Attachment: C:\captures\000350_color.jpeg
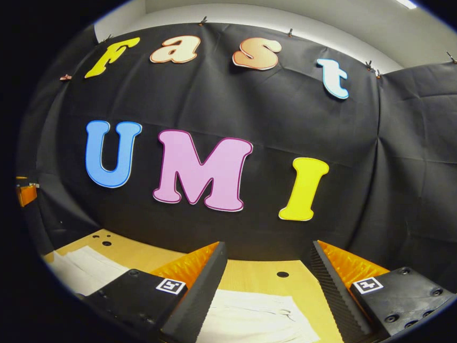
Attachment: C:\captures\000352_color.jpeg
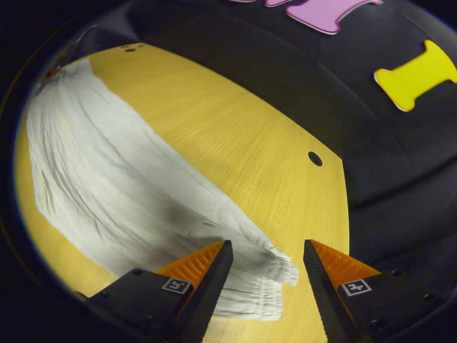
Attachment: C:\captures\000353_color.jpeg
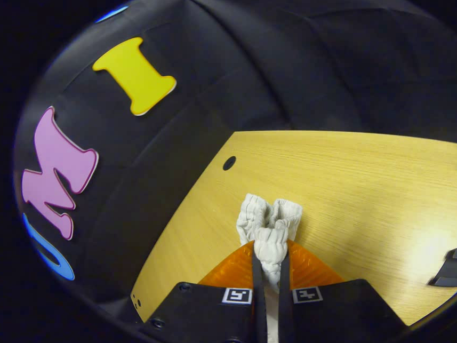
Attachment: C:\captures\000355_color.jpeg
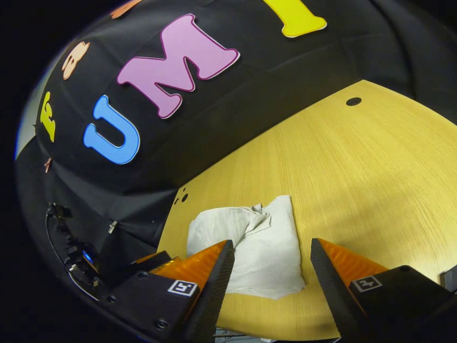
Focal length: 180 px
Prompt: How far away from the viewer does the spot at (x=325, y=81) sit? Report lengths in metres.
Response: 0.478 m.

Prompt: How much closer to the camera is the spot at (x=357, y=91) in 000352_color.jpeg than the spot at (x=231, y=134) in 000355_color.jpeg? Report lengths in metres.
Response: 0.313 m.

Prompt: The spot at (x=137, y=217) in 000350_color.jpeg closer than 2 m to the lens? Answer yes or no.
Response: Yes.

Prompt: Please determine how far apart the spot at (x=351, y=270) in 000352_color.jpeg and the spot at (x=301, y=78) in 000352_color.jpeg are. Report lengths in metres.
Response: 0.549 m.

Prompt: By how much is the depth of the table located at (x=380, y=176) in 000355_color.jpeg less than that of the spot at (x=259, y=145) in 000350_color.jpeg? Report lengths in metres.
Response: 0.605 m.

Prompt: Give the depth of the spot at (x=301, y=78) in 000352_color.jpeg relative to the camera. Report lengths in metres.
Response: 0.418 m.

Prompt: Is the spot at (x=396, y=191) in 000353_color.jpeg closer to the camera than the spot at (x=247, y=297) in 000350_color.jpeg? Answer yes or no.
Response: Yes.

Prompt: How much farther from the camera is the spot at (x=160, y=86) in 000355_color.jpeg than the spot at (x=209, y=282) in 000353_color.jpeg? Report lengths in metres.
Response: 0.431 m.

